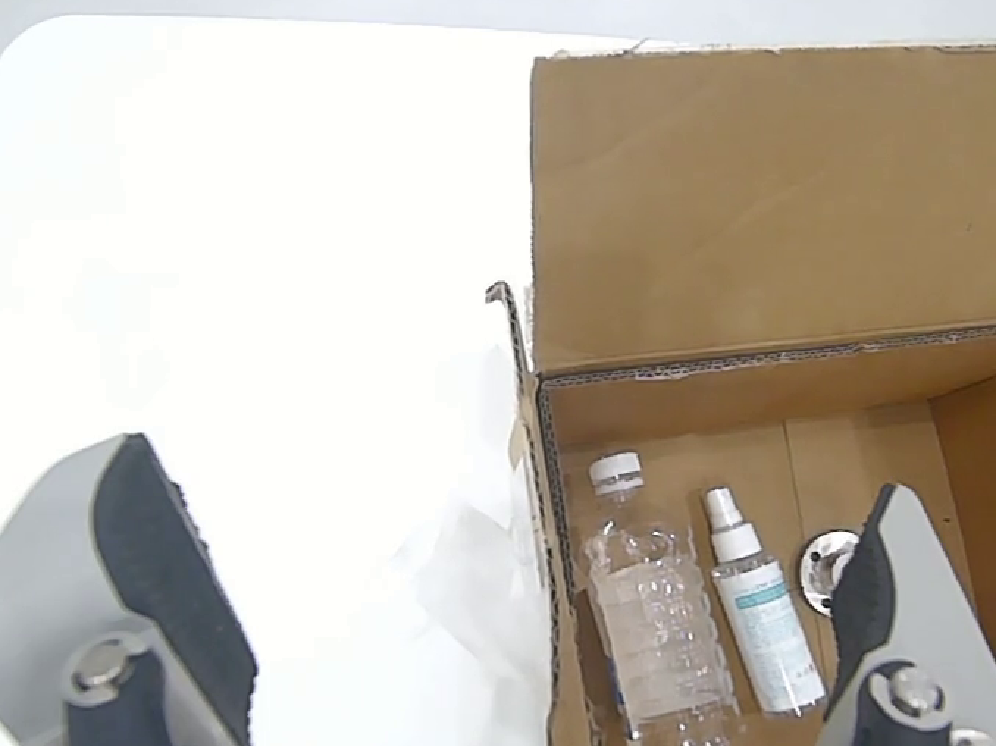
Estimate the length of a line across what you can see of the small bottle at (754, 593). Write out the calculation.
True size ~ 13.9 cm
Edges: (715, 487), (798, 713)
Size in the image = sqrt((798 - 715)**2 + (713 - 487)**2) = 241 px
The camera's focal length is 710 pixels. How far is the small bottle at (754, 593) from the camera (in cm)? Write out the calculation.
Depth = focal length * true size / size in the image = 710 * 13.9 / 241 = 41.0 cm
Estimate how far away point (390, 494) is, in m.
0.441
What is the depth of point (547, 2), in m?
1.217
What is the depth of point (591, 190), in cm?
23.3
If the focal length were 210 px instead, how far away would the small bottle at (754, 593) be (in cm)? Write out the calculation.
Depth = focal length * true size / size in the image = 210 * 13.9 / 241 = 12.1 cm
